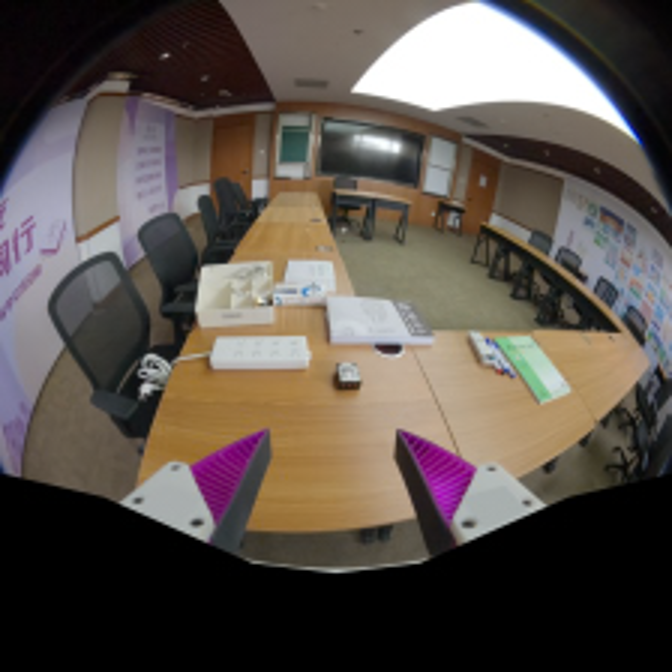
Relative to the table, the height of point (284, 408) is 0 in.
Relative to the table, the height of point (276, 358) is 1 in.
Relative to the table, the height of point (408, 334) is 1 in.
